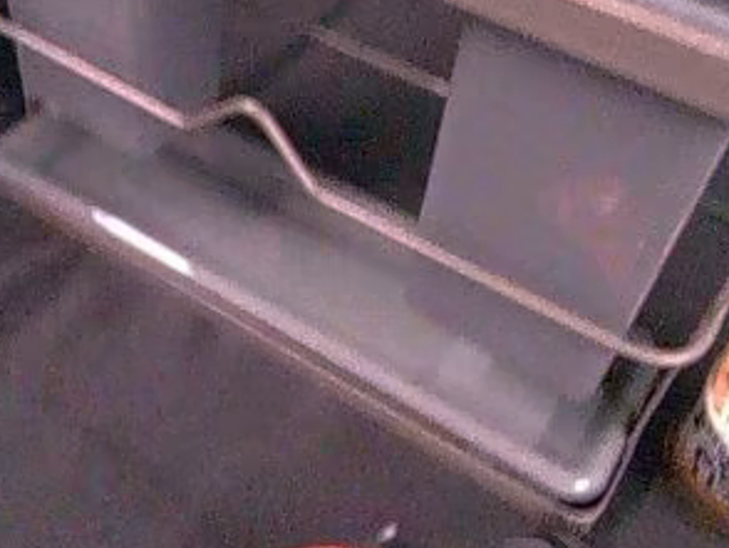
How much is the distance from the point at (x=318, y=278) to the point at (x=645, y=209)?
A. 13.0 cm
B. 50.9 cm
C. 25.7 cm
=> A.
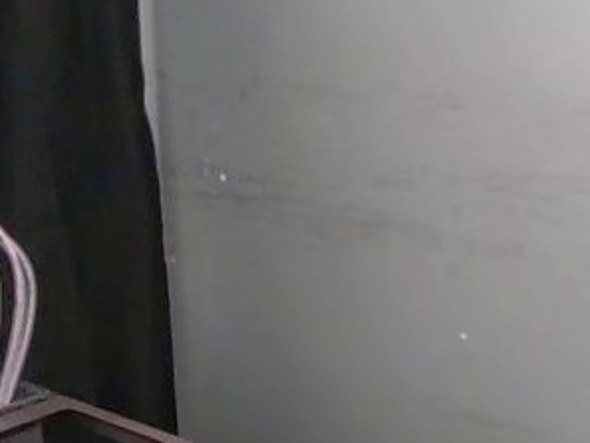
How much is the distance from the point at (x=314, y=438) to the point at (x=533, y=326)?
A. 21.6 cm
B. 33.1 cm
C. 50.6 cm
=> B.
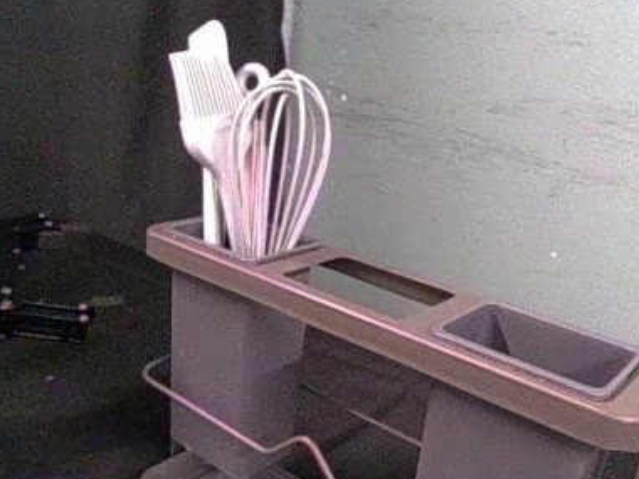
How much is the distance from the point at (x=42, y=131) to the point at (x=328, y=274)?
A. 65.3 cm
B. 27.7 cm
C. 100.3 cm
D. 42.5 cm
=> A.
